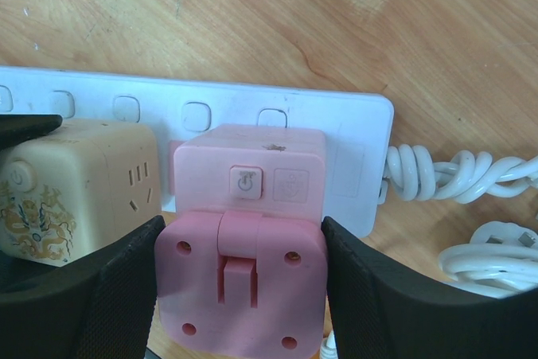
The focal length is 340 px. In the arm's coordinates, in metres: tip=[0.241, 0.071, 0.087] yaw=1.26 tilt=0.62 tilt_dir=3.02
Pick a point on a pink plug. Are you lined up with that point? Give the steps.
Pink plug: at (240, 247)
Spot straight below the gripper: (244, 223)
Gap right in the image ≈ 0.004 m
Gap up in the image ≈ 0.003 m
Image right, in the arm's axes = (cos(yaw), sin(yaw)) = (cos(1.26), sin(1.26)) = (0.306, 0.952)
Image up, in the arm's axes = (-sin(yaw), cos(yaw)) = (-0.952, 0.306)
Move = gap right × image right + gap up × image up = 0.004 × (0.306, 0.952) + 0.003 × (-0.952, 0.306) = (-0.002, 0.005) m
New position = tip + move = (0.241, 0.071) + (-0.002, 0.005) = (0.239, 0.076) m
Distance to move = √((-0.002)² + 0.005²) = 0.005 m
Lined up (within 0.02 m)? 0.005 < 0.02, so yes
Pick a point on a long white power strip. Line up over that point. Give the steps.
Long white power strip: at (180, 107)
Spot straight below the gripper: (244, 223)
Gap right in the image ≈ -0.043 m
Gap up in the image ≈ 0.047 m
Image right, in the arm's axes = (cos(yaw), sin(yaw)) = (cos(1.26), sin(1.26)) = (0.306, 0.952)
Image up, in the arm's axes = (-sin(yaw), cos(yaw)) = (-0.952, 0.306)
Move = gap right × image right + gap up × image up = -0.043 × (0.306, 0.952) + 0.047 × (-0.952, 0.306) = (-0.058, -0.027) m
New position = tip + move = (0.241, 0.071) + (-0.058, -0.027) = (0.183, 0.044) m
Distance to move = √((-0.058)² + (-0.027)²) = 0.064 m
Lined up before the move (within 0.02 m)? 0.064 ≥ 0.02, so no
